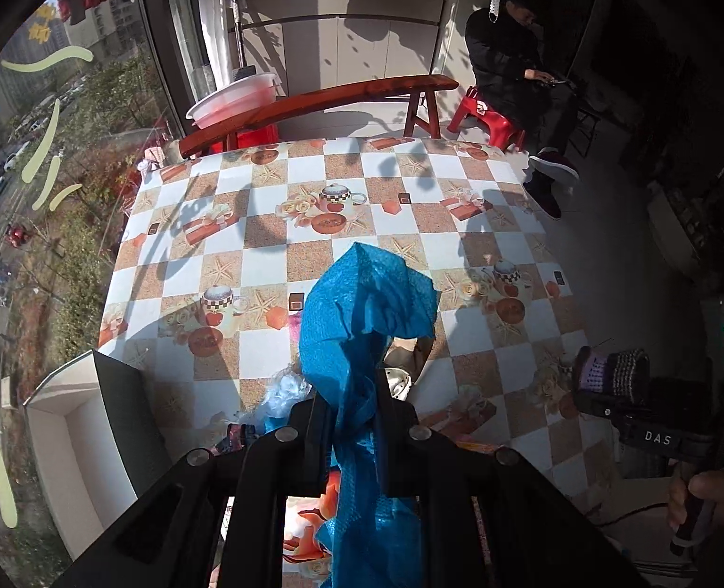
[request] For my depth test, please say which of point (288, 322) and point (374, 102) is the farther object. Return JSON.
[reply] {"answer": "point (374, 102)"}
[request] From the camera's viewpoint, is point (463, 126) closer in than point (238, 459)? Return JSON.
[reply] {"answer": false}
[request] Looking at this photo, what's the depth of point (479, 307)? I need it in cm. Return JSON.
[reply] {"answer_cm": 38.1}
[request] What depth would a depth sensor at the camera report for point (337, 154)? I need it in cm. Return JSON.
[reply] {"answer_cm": 48.4}
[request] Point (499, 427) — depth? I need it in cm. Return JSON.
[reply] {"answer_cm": 31.0}
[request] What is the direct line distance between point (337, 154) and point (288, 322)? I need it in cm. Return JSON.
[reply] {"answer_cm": 32.2}
